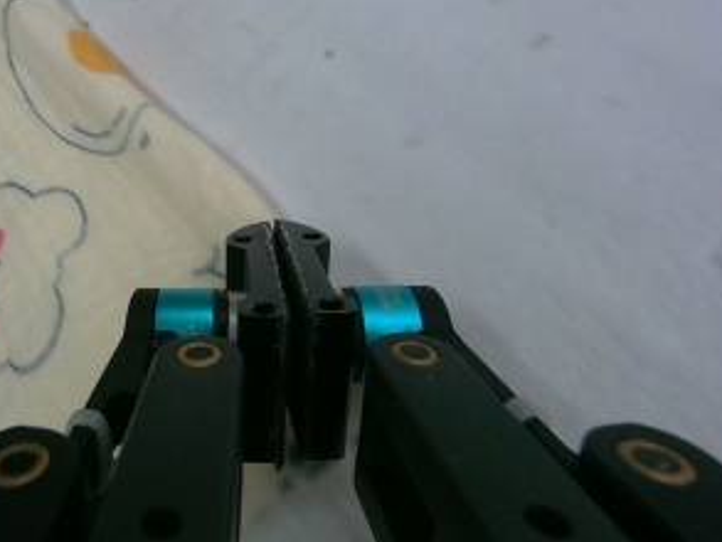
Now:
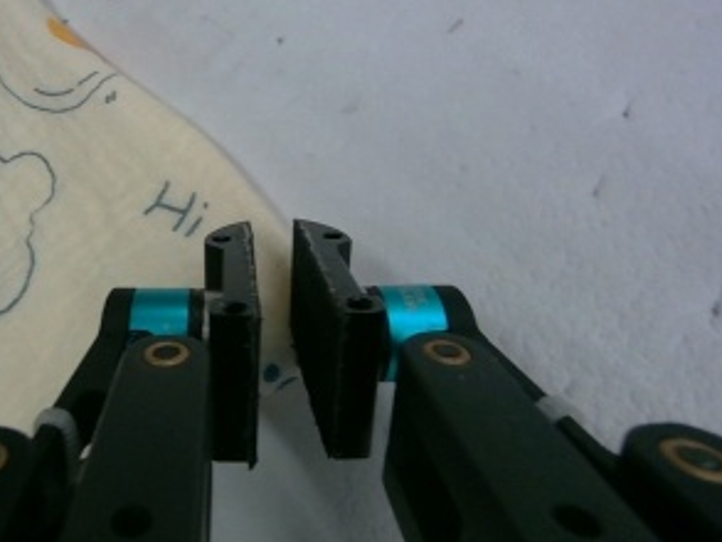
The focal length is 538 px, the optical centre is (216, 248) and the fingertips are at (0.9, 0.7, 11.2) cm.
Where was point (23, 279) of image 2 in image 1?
[51, 331]
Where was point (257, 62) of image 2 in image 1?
[303, 80]
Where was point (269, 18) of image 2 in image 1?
[316, 26]
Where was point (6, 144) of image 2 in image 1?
[34, 176]
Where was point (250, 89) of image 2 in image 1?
[295, 116]
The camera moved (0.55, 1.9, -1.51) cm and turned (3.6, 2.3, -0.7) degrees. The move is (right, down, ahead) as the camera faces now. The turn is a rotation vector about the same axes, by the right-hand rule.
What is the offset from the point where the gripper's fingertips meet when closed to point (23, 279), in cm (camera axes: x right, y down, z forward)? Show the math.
Match in image 1: (51, 331)
Lens distortion: small
With the camera's turn undone = (51, 331) rotated by (-3.6, -2.3, 0.7) degrees = (24, 365)
Disparity in y = 365 - 279 = 86 px
Pixels from centre = 365 - 248 = 117 px
Depth = (focal length * move down - pixels from centre * move ahead) / disparity = (538 * 1.9 - 117 * (-1.51)) / 86 = (1022.2 - (-176.67)) / 86 = 1198.87 / 86 = 13.9 cm
Right of the camera = (x - centre x) * depth / focal length = (23 - 216) * 13.9 / 538 = -5.0 cm
Down from the camera = (y - centre y) * depth / focal length = (279 - 248) * 13.9 / 538 = 0.8 cm
Offset = (right, down, depth) - fingertips = (-5.0, 0.8, 13.9) - (0.9, 0.7, 11.2) = (-5.9, 0.1, 2.7) cm
Between the fingers? no
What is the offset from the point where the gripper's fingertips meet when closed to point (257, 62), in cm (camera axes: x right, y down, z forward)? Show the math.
Match in image 1: (303, 80)
Lens distortion: small
With the camera's turn undone = (303, 80) rotated by (-3.6, -2.3, 0.7) degrees = (281, 118)
Disparity in y = 118 - 62 = 56 px
Pixels from centre = 118 - 248 = -130 px
Depth = (focal length * move down - pixels from centre * move ahead) / disparity = (538 * 1.9 - (-130) * (-1.51)) / 56 = (1022.2 - 196.3) / 56 = 825.9 / 56 = 14.7 cm
Right of the camera = (x - centre x) * depth / focal length = (257 - 216) * 14.7 / 538 = 1.1 cm
Down from the camera = (y - centre y) * depth / focal length = (62 - 248) * 14.7 / 538 = -5.1 cm
Offset = (right, down, depth) - fingertips = (1.1, -5.1, 14.7) - (0.9, 0.7, 11.2) = (0.2, -5.8, 3.5) cm
Between the fingers? no
